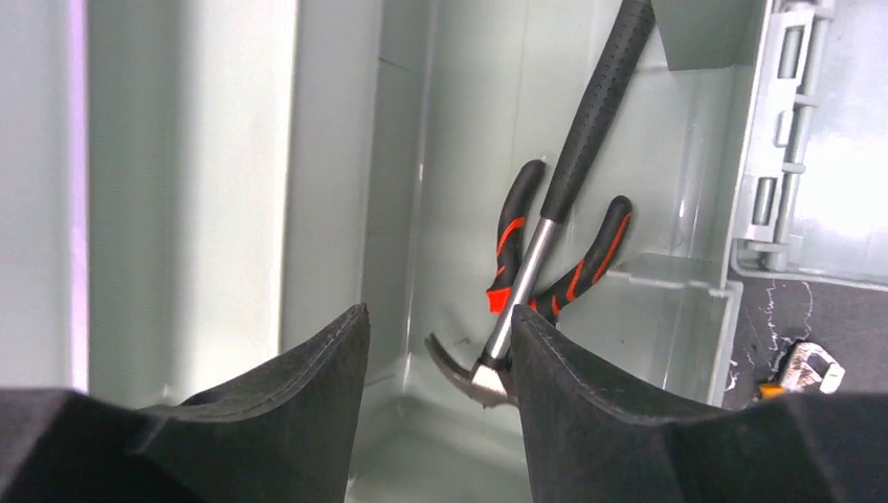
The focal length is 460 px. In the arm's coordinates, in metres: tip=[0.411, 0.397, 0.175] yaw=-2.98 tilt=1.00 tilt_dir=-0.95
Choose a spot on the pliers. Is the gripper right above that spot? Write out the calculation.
Pliers: pixel (565, 290)
Where the gripper would land: (559, 281)
Error right in the image ≈ 0.004 m
Error up in the image ≈ -0.005 m
Image right, in the arm's axes = (cos(yaw), sin(yaw)) = (cos(-2.98), sin(-2.98)) = (-0.987, -0.161)
Image up, in the arm's axes = (-sin(yaw), cos(yaw)) = (0.161, -0.987)
Move = error right × image right + error up × image up = 0.004 × (-0.987, -0.161) + (-0.005) × (0.161, -0.987) = (-0.005, 0.004) m
Goal = tip + move = (0.411, 0.397) + (-0.005, 0.004) = (0.406, 0.401) m
Length of the move = √((-0.005)² + 0.004²) = 0.006 m
Lined up (within 0.02 m)? 0.006 < 0.02, so yes
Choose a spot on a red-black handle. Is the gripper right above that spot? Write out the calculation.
Red-black handle: pixel (516, 206)
Where the gripper would land: (559, 281)
Error right in the image ≈ -0.026 m
Error up in the image ≈ 0.044 m
Image right, in the arm's axes = (cos(yaw), sin(yaw)) = (cos(-2.98), sin(-2.98)) = (-0.987, -0.161)
Image up, in the arm's axes = (-sin(yaw), cos(yaw)) = (0.161, -0.987)
Move = error right × image right + error up × image up = -0.026 × (-0.987, -0.161) + 0.044 × (0.161, -0.987) = (0.033, -0.039) m
Goal = tip + move = (0.411, 0.397) + (0.033, -0.039) = (0.444, 0.358) m
Length of the move = √(0.033² + (-0.039)²) = 0.051 m
Lined up (within 0.02 m)? 0.051 ≥ 0.02, so no
